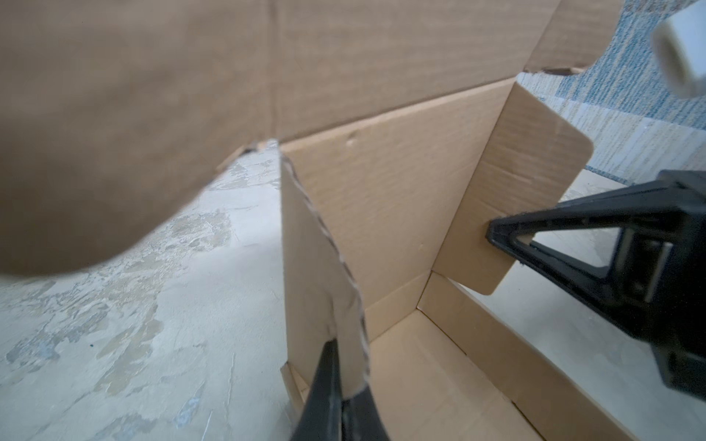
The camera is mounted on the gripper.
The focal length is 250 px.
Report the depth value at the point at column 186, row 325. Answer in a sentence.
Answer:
The z-distance from the camera to the point at column 186, row 325 is 9.0in.
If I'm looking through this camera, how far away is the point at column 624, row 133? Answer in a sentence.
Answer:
The range from the camera to the point at column 624, row 133 is 19.0in.
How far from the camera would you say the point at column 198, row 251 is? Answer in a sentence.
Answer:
The distance between the lens and the point at column 198, row 251 is 11.7in.
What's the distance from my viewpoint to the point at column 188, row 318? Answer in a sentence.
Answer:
The point at column 188, row 318 has a depth from the camera of 9.2in.
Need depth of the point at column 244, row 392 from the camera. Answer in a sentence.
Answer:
The point at column 244, row 392 appears at a camera distance of 7.5in.
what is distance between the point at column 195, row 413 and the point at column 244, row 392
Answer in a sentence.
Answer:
The point at column 195, row 413 and the point at column 244, row 392 sit about 1.3in from each other.
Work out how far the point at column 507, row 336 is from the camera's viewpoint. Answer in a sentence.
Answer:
From the lens, the point at column 507, row 336 is about 7.4in away.
